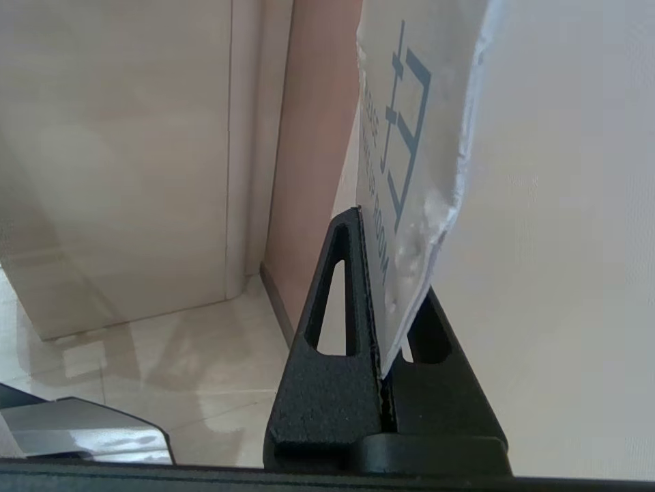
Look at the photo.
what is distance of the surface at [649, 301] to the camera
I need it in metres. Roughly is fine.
0.22
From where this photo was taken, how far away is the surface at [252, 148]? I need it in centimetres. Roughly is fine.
83
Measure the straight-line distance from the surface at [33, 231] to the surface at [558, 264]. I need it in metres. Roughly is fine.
0.77
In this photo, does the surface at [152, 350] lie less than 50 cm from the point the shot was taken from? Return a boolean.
false
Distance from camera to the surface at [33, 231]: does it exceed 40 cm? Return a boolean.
true
